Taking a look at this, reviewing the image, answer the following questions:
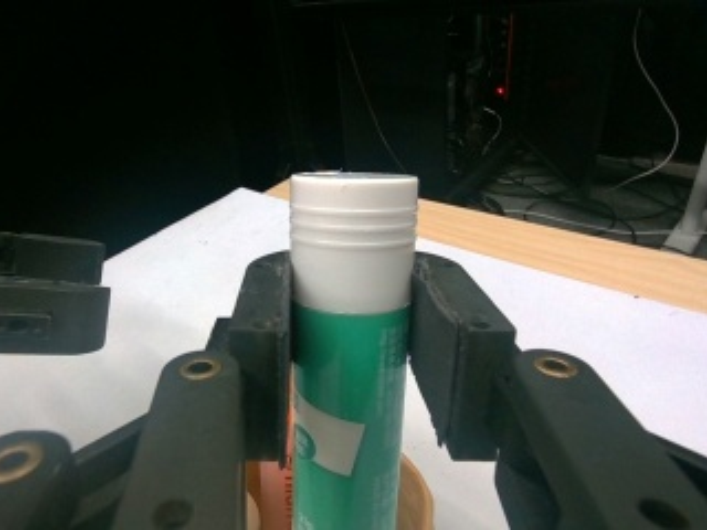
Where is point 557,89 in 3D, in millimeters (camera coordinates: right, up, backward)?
(668, 579, -1642)

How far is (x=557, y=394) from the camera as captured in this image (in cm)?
6.6

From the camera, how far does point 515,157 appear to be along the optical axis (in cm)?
205.3

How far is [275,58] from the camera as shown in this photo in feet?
4.231

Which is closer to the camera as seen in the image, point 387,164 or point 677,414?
point 677,414

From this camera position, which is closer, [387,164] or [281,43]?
[281,43]

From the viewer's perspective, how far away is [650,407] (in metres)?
0.258

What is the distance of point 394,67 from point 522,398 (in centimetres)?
148.5

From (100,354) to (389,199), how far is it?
320mm

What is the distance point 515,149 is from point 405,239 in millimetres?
2060

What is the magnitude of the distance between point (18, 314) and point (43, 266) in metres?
0.101

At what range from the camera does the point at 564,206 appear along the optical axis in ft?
5.599

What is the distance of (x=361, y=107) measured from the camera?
149.1 cm

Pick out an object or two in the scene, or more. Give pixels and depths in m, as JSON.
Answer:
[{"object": "white cap", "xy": [354, 248], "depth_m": 0.083}]

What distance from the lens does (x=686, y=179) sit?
169.5 centimetres

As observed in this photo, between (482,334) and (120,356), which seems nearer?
(482,334)

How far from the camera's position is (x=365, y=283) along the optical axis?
85 millimetres

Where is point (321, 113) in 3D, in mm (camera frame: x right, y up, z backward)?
(-104, 482, -1522)
